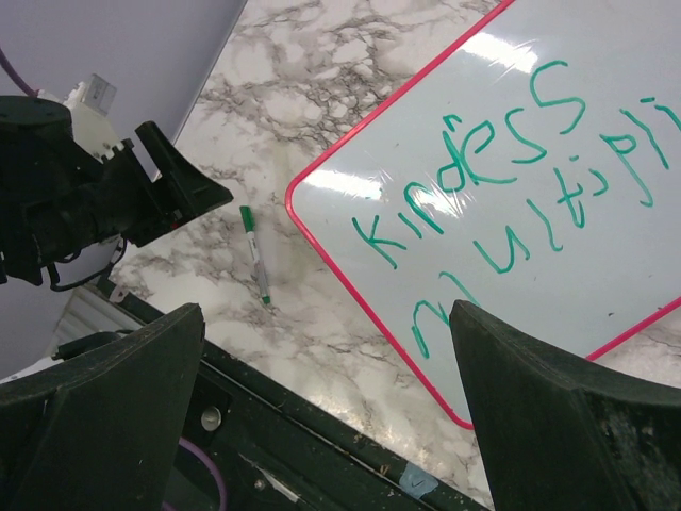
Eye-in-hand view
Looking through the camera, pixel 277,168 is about 595 mm away.
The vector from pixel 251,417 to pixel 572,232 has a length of 400 mm.
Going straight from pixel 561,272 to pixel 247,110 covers 517 mm.
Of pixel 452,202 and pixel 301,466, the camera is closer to pixel 452,202.
